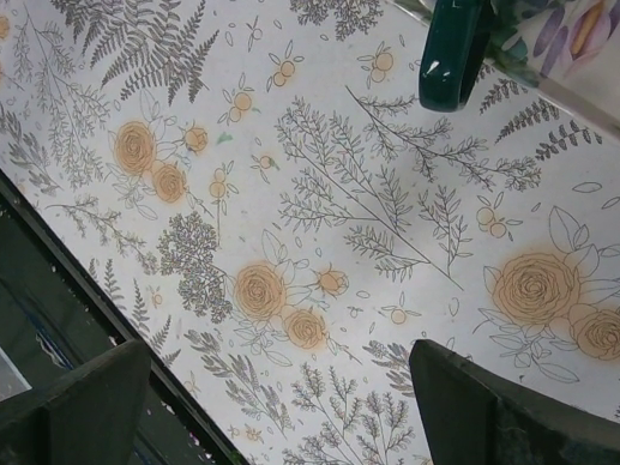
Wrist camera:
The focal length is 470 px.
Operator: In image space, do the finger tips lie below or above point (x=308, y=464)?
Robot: Above
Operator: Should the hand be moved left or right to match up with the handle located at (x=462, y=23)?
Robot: Right
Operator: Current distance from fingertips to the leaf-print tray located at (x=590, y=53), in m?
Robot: 0.214m
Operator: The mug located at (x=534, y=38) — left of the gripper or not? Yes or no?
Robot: No
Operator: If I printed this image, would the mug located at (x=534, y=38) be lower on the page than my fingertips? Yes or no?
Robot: No
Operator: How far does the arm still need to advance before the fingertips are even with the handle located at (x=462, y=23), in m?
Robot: 0.092m
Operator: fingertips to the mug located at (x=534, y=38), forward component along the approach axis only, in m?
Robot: 0.164m
